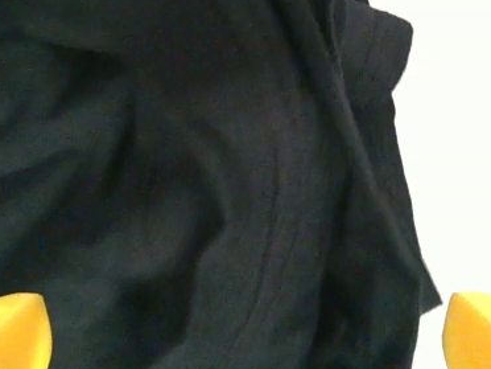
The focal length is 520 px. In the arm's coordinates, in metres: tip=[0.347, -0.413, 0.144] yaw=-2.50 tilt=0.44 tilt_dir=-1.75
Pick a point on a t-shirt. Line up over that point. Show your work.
T-shirt: pixel (112, 73)
Going straight down, the gripper lands at: (165, 198)
Gap right in the picture: about -0.013 m
Gap up in the picture: about 0.039 m
Picture right, in the arm's axes = (cos(yaw), sin(yaw)) = (cos(-2.50), sin(-2.50)) = (-0.801, -0.598)
Picture up, in the arm's axes = (-sin(yaw), cos(yaw)) = (0.598, -0.801)
Move = gap right * picture right + gap up * picture up = -0.013 * (-0.801, -0.598) + 0.039 * (0.598, -0.801) = (0.034, -0.023) m
Goal = tip + move = (0.347, -0.413) + (0.034, -0.023) = (0.381, -0.436) m
Length of the move = sqrt(0.034^2 + (-0.023)^2) = 0.041 m
Lined up before the move (within 0.02 m)? 0.041 >= 0.02, so no
